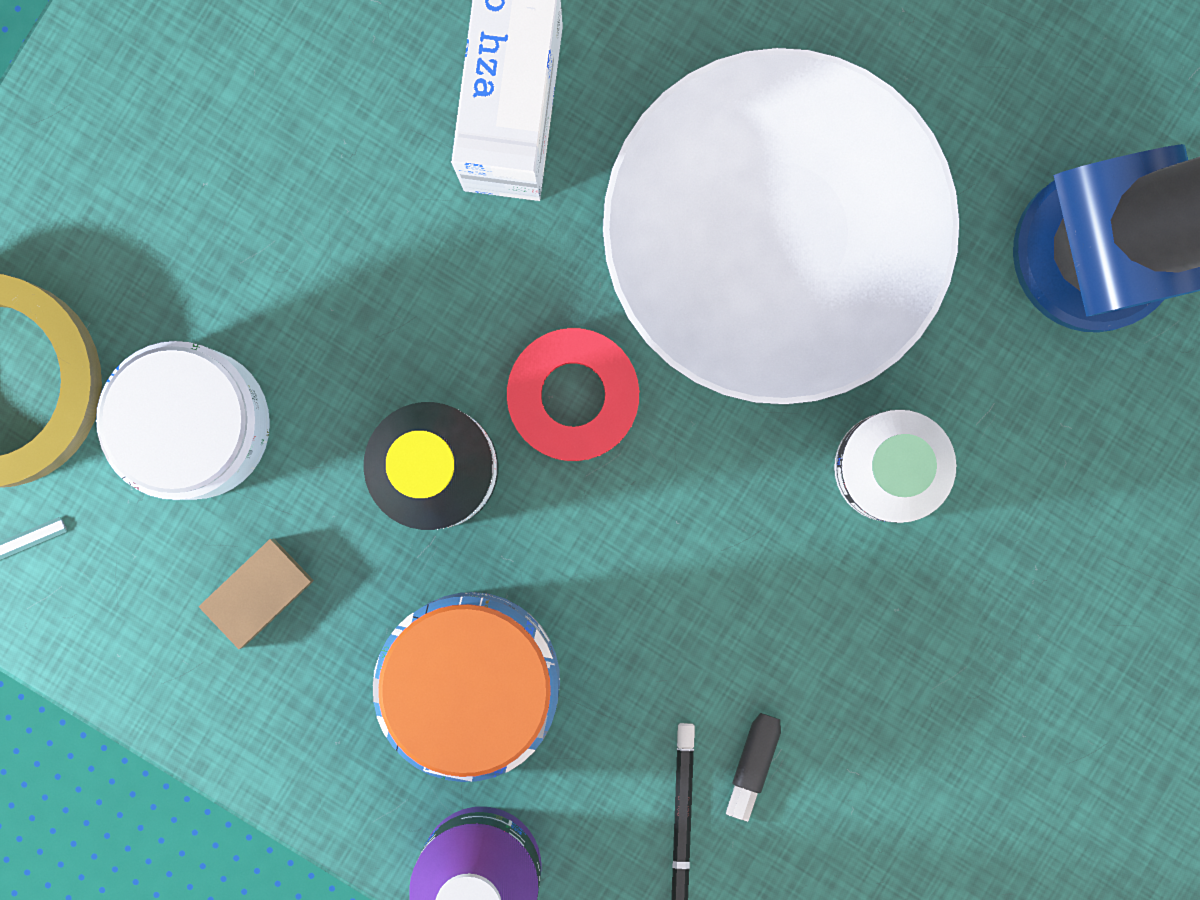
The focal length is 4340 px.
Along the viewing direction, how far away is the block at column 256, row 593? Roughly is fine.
2.1 m.
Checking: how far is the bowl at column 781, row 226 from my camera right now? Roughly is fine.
2.2 m.
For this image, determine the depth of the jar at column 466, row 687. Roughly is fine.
2.0 m.
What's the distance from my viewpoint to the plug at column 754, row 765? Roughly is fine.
2.1 m.
